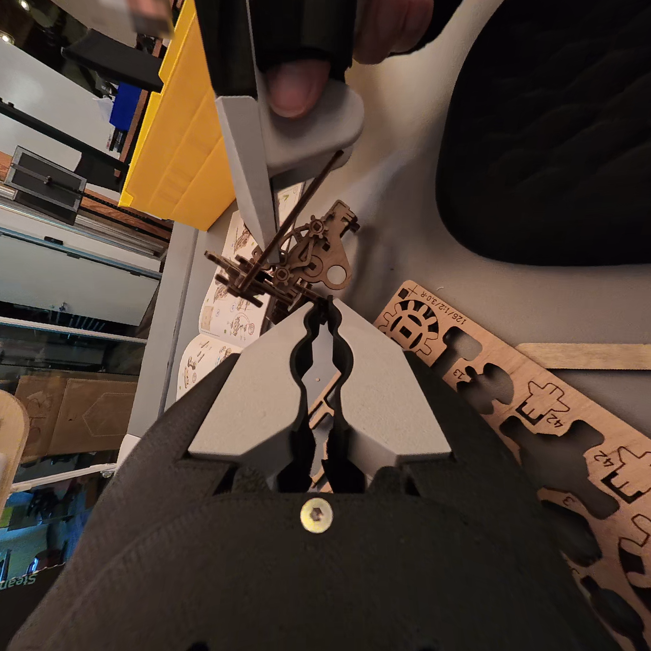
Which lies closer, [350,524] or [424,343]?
[350,524]

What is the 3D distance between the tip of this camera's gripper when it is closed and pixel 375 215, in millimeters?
60

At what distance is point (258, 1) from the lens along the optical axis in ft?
0.31

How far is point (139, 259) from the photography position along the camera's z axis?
3667 millimetres

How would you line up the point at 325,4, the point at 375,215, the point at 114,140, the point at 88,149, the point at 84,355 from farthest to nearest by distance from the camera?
the point at 84,355
the point at 114,140
the point at 88,149
the point at 375,215
the point at 325,4

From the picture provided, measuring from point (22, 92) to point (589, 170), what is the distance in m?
6.16

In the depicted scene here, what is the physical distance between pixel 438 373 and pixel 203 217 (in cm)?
36.8

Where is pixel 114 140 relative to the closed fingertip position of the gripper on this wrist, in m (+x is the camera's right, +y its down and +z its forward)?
(-1.444, -1.251, 1.716)

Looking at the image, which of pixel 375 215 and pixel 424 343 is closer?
pixel 424 343

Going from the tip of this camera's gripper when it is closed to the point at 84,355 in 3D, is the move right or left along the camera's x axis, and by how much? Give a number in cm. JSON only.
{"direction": "left", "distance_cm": 356.0}

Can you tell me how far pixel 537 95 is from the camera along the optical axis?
0.10 m

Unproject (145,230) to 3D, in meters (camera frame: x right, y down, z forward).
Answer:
(-1.421, -0.753, 2.162)

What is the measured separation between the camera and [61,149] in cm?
371.7

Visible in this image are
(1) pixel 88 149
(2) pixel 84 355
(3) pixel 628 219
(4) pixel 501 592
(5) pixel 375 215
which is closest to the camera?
(4) pixel 501 592

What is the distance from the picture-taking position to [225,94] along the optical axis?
0.335ft

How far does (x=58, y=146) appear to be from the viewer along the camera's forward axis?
12.126 ft

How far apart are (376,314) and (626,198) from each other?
0.09 m

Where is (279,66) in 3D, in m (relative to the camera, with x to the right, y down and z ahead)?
(-0.017, -0.099, 0.104)

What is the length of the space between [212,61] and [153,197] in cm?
28.4

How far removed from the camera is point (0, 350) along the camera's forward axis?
3.30 m

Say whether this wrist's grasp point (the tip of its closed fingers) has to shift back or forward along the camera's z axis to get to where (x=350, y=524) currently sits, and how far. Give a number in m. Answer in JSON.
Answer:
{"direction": "back", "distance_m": 0.104}

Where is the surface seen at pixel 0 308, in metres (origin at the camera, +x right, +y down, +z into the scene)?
(-3.928, -0.207, 3.298)

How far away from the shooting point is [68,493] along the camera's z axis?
11.859ft

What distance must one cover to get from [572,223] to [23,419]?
442mm

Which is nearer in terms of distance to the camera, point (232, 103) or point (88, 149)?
point (232, 103)

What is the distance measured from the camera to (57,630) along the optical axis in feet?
0.13

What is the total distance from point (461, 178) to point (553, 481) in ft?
0.37
